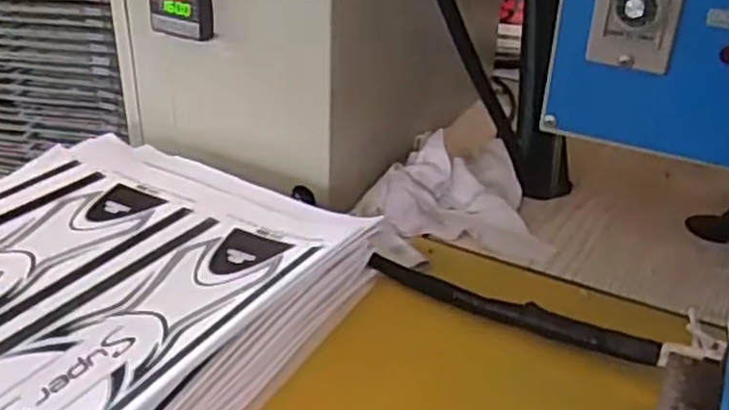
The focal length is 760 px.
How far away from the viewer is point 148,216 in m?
0.535

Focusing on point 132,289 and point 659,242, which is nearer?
point 132,289

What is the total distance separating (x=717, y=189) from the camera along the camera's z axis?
2.275ft

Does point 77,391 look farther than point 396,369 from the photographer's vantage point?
No

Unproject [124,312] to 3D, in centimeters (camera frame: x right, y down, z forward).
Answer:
(-13.9, 6.2, 44.1)

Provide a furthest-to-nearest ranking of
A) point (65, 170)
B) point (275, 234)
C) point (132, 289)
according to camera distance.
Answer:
point (65, 170) → point (275, 234) → point (132, 289)

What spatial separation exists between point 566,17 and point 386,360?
0.279 meters

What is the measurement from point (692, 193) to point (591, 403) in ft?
1.038

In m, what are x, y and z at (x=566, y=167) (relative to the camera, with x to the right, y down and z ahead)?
(0.189, -0.035, 0.714)

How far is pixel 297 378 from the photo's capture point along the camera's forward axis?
0.478 m

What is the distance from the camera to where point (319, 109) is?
1.885 ft

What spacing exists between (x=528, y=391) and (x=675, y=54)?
255 mm

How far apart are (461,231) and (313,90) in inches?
6.61

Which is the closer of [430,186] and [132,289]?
[132,289]

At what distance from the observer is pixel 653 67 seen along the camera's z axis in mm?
536

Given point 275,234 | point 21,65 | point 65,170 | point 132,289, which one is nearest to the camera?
point 132,289

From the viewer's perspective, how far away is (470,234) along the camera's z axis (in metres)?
0.622

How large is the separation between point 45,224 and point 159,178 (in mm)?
93

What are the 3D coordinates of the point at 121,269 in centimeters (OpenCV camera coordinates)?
(-15.3, 4.1, 48.0)

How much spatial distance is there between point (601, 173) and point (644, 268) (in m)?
0.158

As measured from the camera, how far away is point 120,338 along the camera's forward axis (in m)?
0.419

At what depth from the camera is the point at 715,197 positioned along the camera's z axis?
68.0cm

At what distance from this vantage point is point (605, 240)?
0.630 metres
